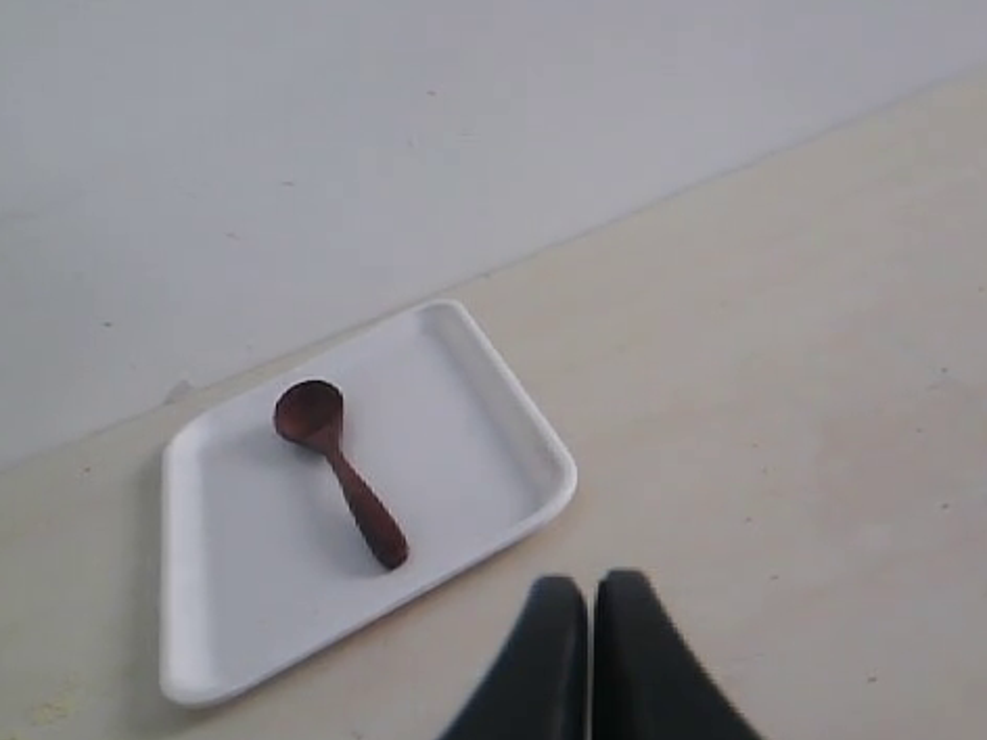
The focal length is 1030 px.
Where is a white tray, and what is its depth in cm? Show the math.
Pixel: (270, 573)
Edge pixels: (163, 585), (522, 391)
Size in pixels = √((522 − 163)² + (585 − 391)²) = 408 px
Real size ≈ 19.6 cm
Depth = focal length × real size / size in pixels = 1030 × 19.6 / 408 = 49.5 cm
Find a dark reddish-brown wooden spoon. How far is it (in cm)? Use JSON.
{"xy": [308, 414], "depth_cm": 59.1}
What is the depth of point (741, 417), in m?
0.467
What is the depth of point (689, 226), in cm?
64.7
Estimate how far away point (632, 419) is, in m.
0.495
